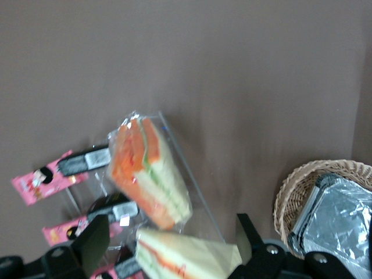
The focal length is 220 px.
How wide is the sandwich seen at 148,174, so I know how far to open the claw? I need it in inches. Roughly 2.2 in.
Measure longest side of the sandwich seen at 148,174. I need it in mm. Roughly 150 mm at its longest.
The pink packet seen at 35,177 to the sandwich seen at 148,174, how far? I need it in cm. Close to 28.2 cm.
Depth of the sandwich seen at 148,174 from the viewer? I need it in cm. Roughly 19.9 cm.
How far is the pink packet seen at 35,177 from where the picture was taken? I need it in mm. Roughly 371 mm from the viewpoint.
